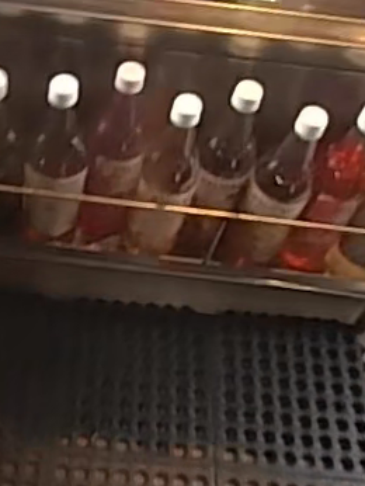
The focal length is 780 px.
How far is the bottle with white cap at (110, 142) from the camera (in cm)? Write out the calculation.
Edges: (128, 59), (99, 246)
Physical size ~ 24.3 cm
Size in pixels = sqrt((128 - 99)**2 + (246 - 59)**2) = 189 px
Distance from the camera = focal length * physical size / size in pixels = 780 * 24.3 / 189 = 100.3 cm
